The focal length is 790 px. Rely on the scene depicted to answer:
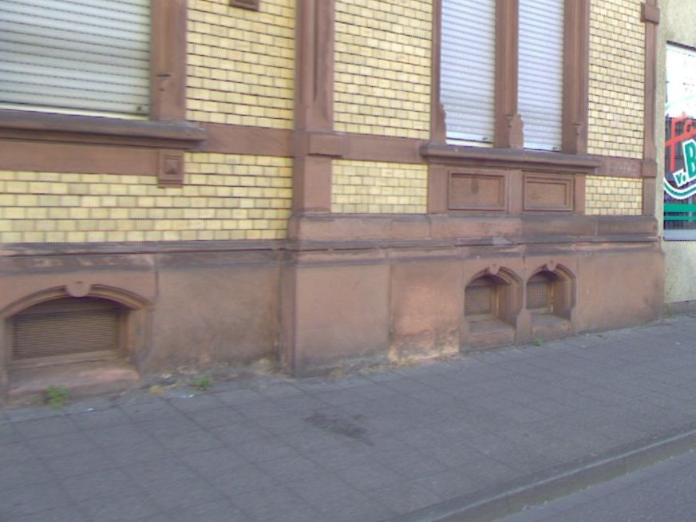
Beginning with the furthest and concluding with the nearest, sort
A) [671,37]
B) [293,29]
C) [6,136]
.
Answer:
[671,37]
[293,29]
[6,136]

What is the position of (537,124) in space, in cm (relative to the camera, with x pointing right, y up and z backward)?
(192, 133, -780)

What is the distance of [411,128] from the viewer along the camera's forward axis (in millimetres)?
6646

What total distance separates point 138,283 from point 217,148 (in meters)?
1.08

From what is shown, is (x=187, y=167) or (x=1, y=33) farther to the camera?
(x=187, y=167)

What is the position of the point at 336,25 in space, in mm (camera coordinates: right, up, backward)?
(-85, 1776, -6164)

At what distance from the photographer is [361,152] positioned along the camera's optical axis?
634cm

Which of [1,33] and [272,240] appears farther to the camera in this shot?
[272,240]

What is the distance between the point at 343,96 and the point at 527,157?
209 cm

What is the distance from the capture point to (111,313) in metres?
5.65

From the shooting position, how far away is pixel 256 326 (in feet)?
19.6

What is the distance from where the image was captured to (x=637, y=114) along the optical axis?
27.7ft

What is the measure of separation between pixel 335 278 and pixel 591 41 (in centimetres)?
391

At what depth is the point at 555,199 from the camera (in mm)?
7780

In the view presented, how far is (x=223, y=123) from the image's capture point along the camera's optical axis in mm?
5840

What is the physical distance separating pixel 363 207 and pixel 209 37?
1728 millimetres

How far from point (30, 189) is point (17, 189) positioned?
0.22ft

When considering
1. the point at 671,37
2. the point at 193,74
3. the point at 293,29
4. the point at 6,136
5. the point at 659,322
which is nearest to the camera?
the point at 6,136

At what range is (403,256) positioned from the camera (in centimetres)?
653

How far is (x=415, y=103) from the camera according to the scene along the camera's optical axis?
6657 millimetres

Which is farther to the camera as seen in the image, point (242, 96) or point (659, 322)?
point (659, 322)

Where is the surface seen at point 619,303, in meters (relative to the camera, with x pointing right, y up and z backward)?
(2.89, -0.44, -8.20)

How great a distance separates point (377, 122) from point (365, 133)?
0.16m
